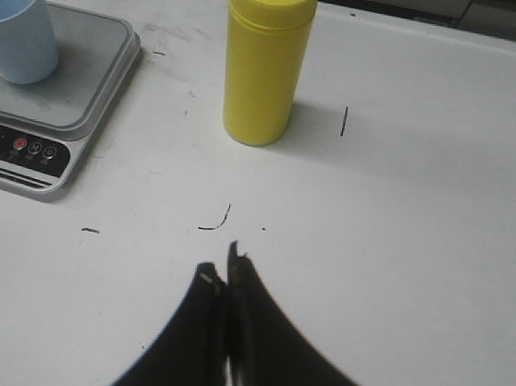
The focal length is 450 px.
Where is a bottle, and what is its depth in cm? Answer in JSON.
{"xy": [266, 56], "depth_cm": 33.3}
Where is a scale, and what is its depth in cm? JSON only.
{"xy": [64, 110], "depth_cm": 41.0}
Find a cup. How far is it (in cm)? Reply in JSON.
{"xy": [3, 21], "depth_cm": 34.4}
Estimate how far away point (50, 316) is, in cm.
35.6
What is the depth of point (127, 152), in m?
0.432
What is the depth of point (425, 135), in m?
0.452
